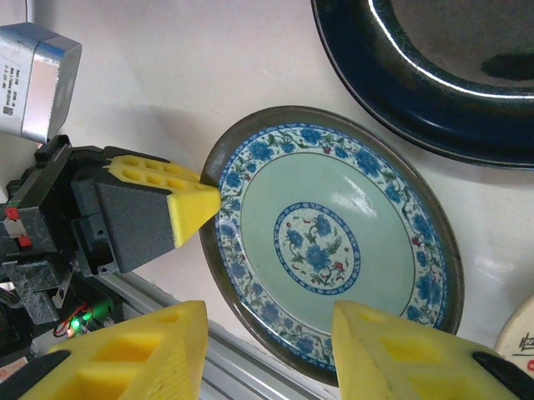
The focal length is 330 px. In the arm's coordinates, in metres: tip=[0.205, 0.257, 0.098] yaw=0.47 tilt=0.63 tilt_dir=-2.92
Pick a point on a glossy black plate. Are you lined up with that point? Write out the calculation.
Glossy black plate: pixel (440, 70)
Spot straight below the gripper: (366, 226)
Gap right in the picture ≈ 0.022 m
Gap up in the picture ≈ 0.068 m
Picture right, in the arm's axes = (cos(yaw), sin(yaw)) = (cos(0.47), sin(0.47)) = (0.892, 0.453)
Picture up, in the arm's axes = (-sin(yaw), cos(yaw)) = (-0.453, 0.892)
Move = gap right · picture right + gap up · picture up = 0.022 · (0.892, 0.453) + 0.068 · (-0.453, 0.892) = (-0.011, 0.071) m
Target = tip + move = (0.205, 0.257) + (-0.011, 0.071) = (0.194, 0.328) m
Distance to move = √((-0.011)² + 0.071²) = 0.072 m
Lined up (within 0.02 m)? 0.072 ≥ 0.02, so no
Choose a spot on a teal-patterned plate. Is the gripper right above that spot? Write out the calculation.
Teal-patterned plate: pixel (327, 218)
Spot straight below the gripper: (366, 226)
Gap right in the picture ≈ -0.021 m
Gap up in the picture ≈ -0.002 m
Picture right, in the arm's axes = (cos(yaw), sin(yaw)) = (cos(0.47), sin(0.47)) = (0.892, 0.453)
Picture up, in the arm's axes = (-sin(yaw), cos(yaw)) = (-0.453, 0.892)
Move = gap right · picture right + gap up · picture up = -0.021 · (0.892, 0.453) + (-0.002) · (-0.453, 0.892) = (-0.018, -0.011) m
Target = tip + move = (0.205, 0.257) + (-0.018, -0.011) = (0.187, 0.246) m
Distance to move = √((-0.018)² + (-0.011)²) = 0.021 m
Lined up (within 0.02 m)? 0.021 ≥ 0.02, so no
